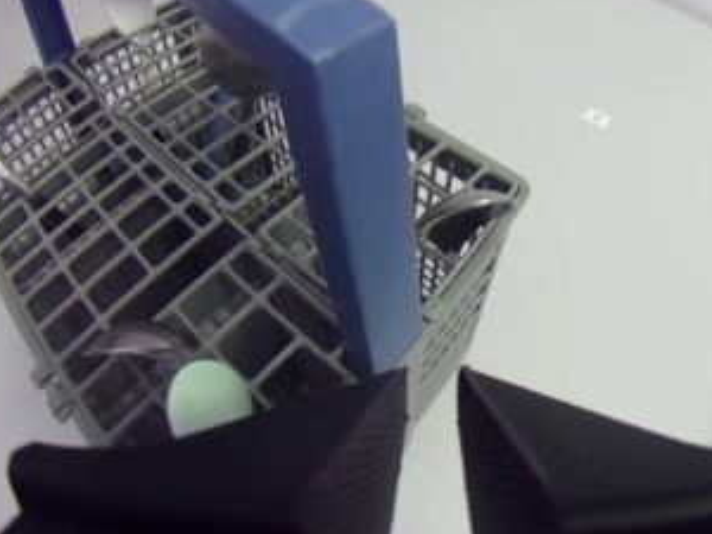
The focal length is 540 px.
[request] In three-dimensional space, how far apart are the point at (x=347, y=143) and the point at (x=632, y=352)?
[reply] 23.9 centimetres
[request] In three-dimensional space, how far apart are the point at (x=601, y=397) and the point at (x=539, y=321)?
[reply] 5.2 centimetres
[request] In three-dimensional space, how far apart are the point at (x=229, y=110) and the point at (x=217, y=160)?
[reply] 2.3 centimetres
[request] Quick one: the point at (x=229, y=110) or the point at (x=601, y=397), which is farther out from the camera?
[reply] The point at (x=601, y=397)
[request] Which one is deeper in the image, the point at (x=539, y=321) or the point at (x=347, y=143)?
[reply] The point at (x=539, y=321)
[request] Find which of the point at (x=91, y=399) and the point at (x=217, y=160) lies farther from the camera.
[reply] The point at (x=217, y=160)
